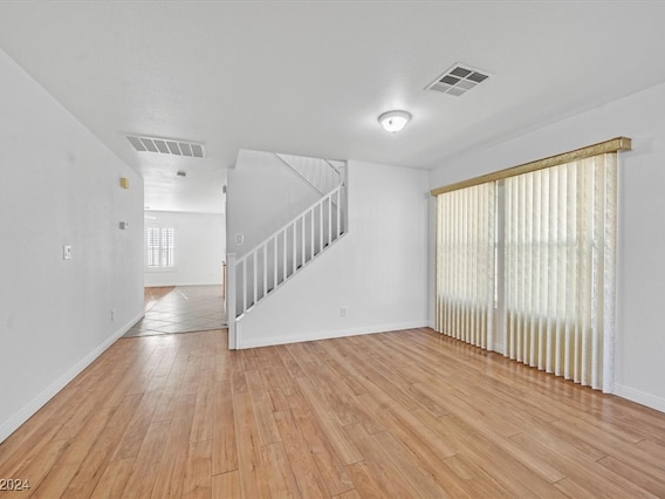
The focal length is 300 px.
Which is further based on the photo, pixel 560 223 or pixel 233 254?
pixel 233 254

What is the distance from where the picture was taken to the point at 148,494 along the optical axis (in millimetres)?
1502

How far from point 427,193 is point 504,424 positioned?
11.5ft

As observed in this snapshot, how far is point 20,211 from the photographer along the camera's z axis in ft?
7.03

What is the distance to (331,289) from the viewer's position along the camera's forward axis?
4.29 metres

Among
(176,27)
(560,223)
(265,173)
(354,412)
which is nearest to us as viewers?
(176,27)

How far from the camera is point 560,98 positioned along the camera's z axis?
2.49 m

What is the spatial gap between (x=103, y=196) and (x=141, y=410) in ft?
8.66

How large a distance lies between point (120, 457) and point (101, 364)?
187 centimetres

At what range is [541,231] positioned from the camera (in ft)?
10.1

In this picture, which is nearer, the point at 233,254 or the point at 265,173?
the point at 233,254

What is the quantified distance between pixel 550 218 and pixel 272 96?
2.91m

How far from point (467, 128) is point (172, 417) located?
12.2 ft

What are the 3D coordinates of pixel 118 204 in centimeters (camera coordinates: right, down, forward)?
(-293, -62, 420)

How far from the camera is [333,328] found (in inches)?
169

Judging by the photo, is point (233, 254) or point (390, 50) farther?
point (233, 254)

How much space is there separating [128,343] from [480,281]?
183 inches

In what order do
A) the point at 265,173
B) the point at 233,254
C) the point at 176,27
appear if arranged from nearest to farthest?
the point at 176,27 < the point at 233,254 < the point at 265,173

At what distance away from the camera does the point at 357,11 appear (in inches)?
63.0

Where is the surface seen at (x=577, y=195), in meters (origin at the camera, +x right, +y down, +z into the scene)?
(2.27, -0.50, 2.74)

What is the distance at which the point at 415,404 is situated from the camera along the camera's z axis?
2359mm

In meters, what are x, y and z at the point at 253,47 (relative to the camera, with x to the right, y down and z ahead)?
(-0.50, -1.27, 1.91)

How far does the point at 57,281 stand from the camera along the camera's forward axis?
261cm
